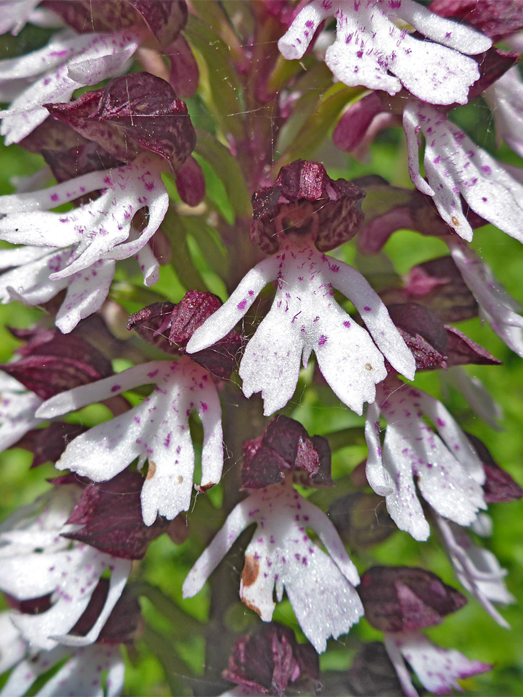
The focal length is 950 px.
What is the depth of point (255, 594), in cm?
7.5
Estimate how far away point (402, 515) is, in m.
0.074
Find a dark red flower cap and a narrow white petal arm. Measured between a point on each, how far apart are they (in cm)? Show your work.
Dark red flower cap: at (306, 208), depth ≈ 7.2 cm
Narrow white petal arm: at (101, 390), depth ≈ 7.8 cm
Difference in the image plane ≈ 2.2 cm
Depth difference = 7.8 - 7.2 = 0.6 cm
Straight-line distance = √(difference in the image plane² + depth difference²) = √(2.2² + 0.6²) = 2.3 cm
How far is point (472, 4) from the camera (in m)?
0.074
